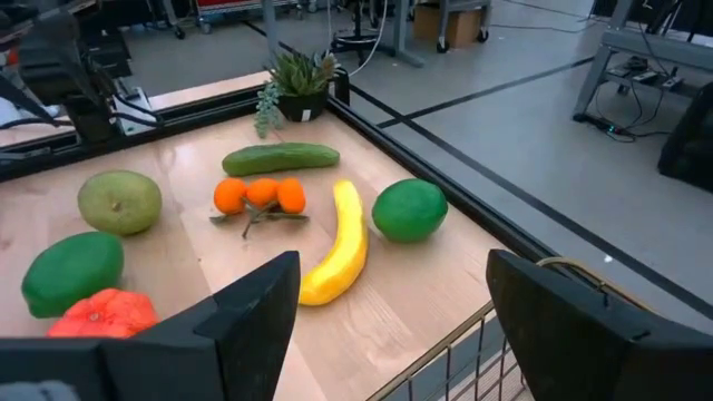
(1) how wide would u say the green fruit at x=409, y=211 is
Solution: Probably around 3.0 inches.
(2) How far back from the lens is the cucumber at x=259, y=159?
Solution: Estimated at 19.6 inches.
